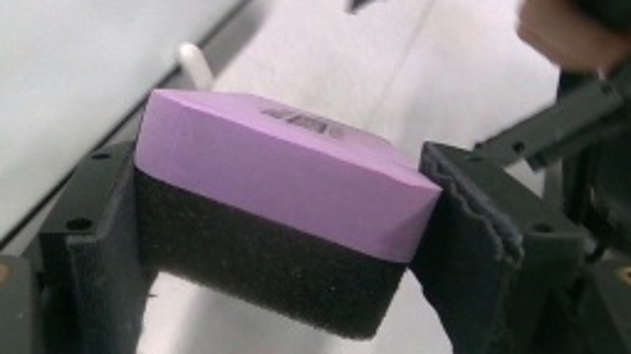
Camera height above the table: 184 mm.
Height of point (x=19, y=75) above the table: 56 mm.
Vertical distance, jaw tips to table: 101 mm.
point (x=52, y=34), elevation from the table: 59 mm.
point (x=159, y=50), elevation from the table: 36 mm.
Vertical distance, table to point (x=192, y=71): 30 mm.
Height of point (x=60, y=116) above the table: 42 mm.
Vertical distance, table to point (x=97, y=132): 31 mm.
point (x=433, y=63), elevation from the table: 0 mm.
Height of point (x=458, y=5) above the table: 0 mm.
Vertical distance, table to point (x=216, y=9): 33 mm.
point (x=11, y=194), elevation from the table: 36 mm.
